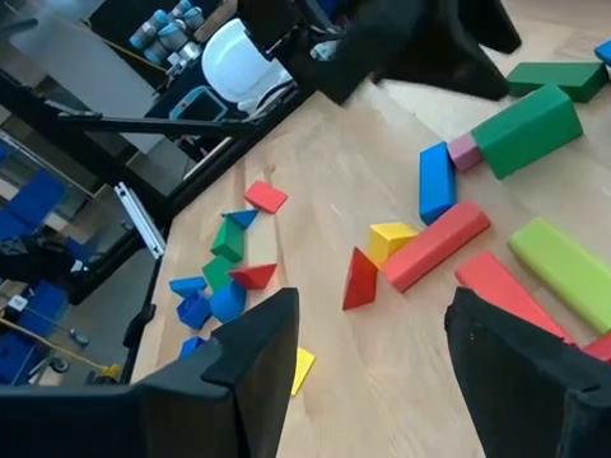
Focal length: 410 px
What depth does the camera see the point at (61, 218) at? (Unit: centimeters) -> 460.1cm
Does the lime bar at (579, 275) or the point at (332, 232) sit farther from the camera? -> the point at (332, 232)
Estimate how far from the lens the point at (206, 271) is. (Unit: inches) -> 18.2in
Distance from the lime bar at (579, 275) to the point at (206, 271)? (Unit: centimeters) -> 36.4cm
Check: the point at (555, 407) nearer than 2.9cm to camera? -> no
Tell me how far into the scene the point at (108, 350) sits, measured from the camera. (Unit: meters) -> 2.810m
